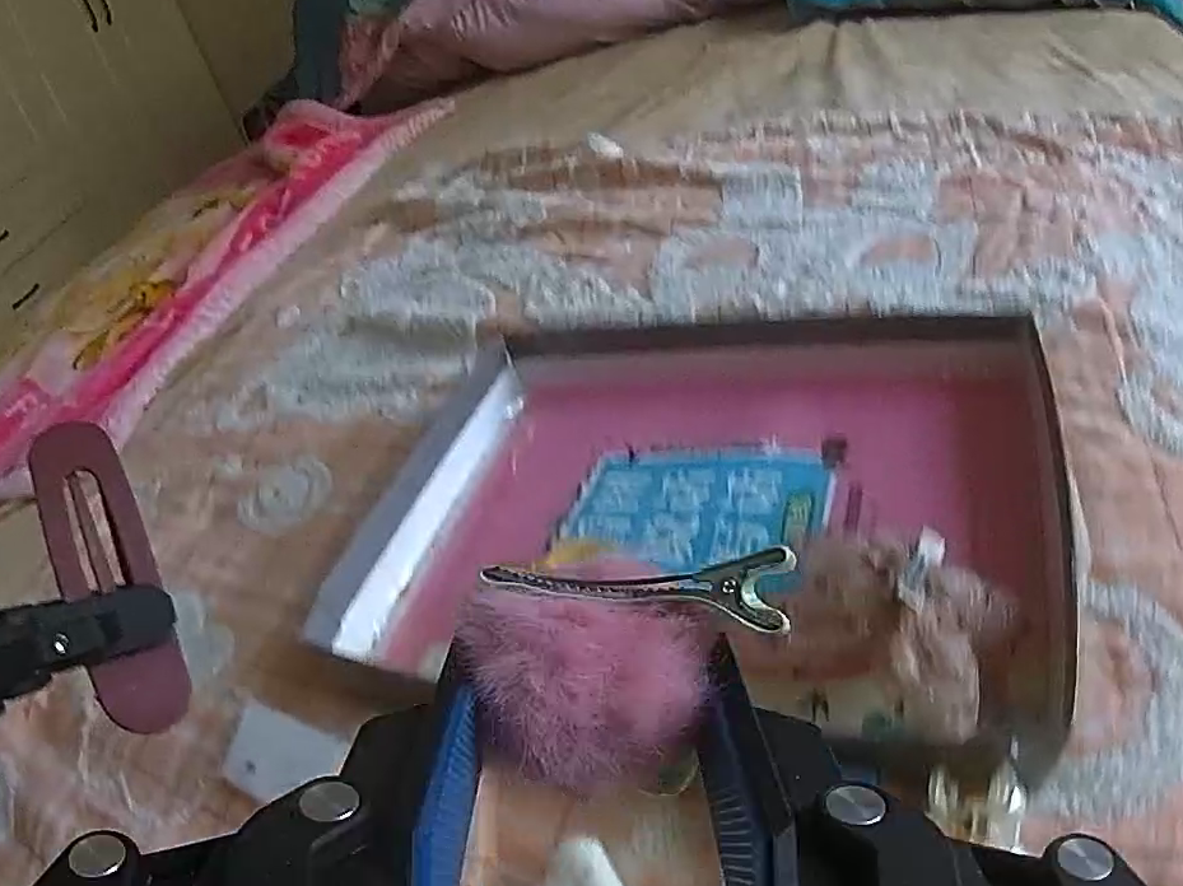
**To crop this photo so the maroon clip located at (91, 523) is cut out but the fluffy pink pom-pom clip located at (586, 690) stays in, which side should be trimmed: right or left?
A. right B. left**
B.

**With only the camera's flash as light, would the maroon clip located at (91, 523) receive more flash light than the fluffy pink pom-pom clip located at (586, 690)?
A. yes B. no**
B.

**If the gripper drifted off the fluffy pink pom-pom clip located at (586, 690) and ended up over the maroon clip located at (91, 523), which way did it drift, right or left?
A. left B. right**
A.

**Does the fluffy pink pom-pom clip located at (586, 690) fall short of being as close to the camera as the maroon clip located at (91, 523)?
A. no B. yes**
A.

